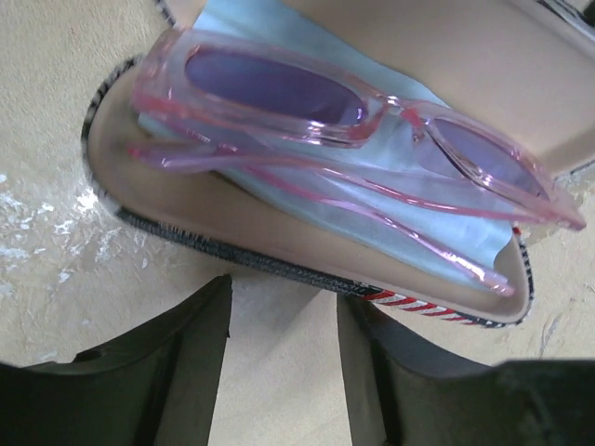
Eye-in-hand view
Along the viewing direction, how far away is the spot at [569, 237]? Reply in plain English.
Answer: It's 18.2 centimetres away.
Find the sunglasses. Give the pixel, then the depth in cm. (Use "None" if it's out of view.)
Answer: [271, 84], 10.9 centimetres
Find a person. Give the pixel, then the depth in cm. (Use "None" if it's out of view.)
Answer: None
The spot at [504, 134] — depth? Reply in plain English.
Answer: The depth is 12.9 centimetres.
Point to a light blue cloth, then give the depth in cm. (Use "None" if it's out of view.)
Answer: [228, 22], 11.3 centimetres
